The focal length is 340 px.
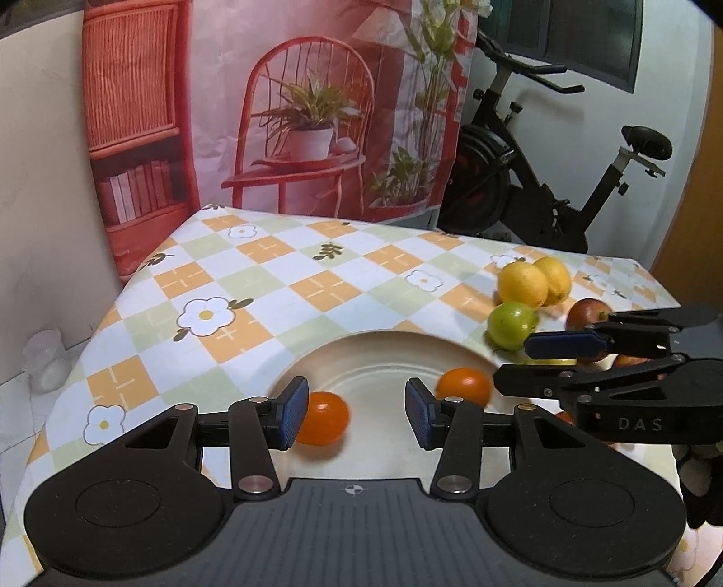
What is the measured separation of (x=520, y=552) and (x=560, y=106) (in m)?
1.708

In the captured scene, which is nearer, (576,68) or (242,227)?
(242,227)

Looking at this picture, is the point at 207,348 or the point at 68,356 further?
the point at 68,356

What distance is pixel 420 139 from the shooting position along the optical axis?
1.090 m

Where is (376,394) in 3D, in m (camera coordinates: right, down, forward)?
(0.015, 0.066, 0.247)

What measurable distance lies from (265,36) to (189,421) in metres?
0.776

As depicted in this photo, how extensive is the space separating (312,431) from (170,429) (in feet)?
0.390

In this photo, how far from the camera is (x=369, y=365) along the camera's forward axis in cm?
26.3

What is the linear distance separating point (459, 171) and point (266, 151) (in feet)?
3.100

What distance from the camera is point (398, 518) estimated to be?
0.051 meters

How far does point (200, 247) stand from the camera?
1.308 ft

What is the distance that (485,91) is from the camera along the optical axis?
3.742ft

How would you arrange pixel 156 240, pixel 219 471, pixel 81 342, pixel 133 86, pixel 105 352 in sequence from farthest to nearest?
pixel 81 342 > pixel 156 240 > pixel 133 86 > pixel 105 352 > pixel 219 471

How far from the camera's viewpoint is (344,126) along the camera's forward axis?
84.3cm

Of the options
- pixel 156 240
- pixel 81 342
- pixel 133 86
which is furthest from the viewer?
pixel 81 342

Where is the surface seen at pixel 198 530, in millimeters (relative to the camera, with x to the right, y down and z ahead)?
(-27, 38, 44)

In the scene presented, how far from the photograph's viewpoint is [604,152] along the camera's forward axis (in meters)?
1.076

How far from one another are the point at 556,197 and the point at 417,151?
0.754 meters

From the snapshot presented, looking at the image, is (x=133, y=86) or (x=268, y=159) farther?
(x=268, y=159)

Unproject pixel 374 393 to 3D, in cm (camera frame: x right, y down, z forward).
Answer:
(1.4, 6.6, 24.7)

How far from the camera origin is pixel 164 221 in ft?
2.033

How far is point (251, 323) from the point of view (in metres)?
0.300

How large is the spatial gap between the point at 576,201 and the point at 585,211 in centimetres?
29.0
